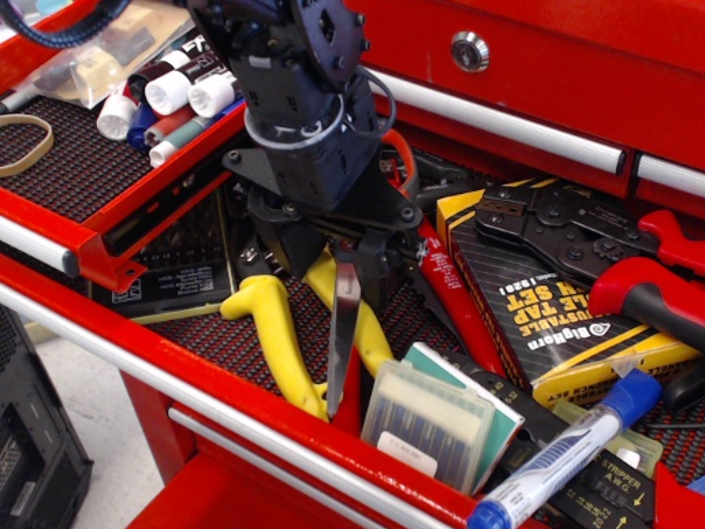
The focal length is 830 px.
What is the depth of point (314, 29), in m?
0.285
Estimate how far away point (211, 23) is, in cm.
29.7
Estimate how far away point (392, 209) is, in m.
0.352
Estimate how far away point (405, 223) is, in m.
0.347
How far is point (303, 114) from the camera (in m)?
0.313
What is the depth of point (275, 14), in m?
0.266
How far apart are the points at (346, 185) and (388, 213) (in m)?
0.023
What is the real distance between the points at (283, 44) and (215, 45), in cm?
2.6
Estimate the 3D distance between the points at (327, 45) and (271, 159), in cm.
6.6
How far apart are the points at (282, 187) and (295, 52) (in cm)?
7.7
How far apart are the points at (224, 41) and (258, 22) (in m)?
0.044
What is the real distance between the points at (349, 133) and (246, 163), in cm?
6.2
